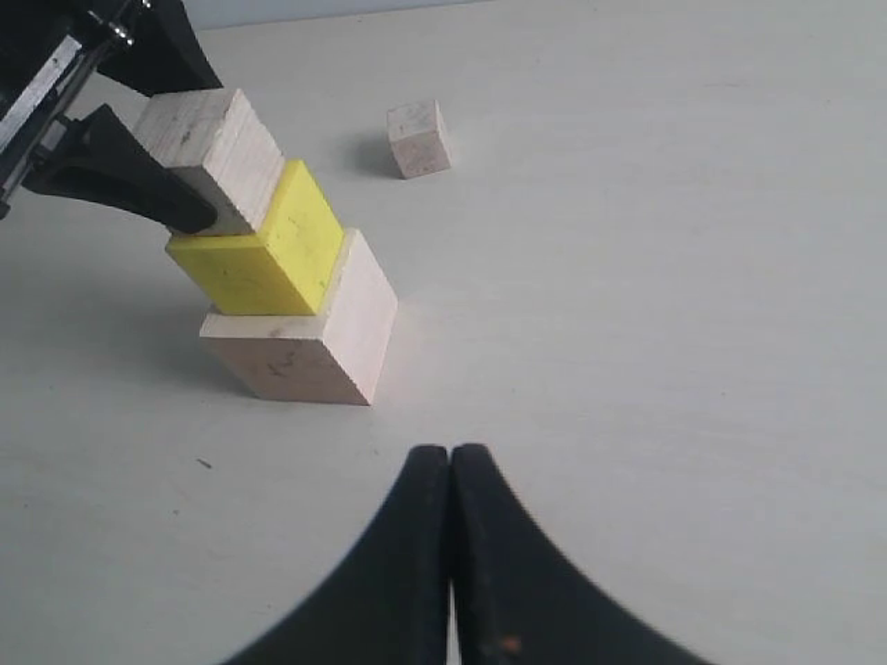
> With a gradient filter shading the lower part of the frame, which of the yellow cube near [272, 270] or the small wooden cube near [417, 132] receives heavier shading?
the yellow cube
> Interpolating halfway from the yellow cube near [272, 270] toward the small wooden cube near [417, 132], is the new point to the left or right of where you started?
right
> To set a block down between the yellow cube near [272, 270] and the small wooden cube near [417, 132] in the image, which side of the yellow cube near [272, 270] should it go on, right or left?
right
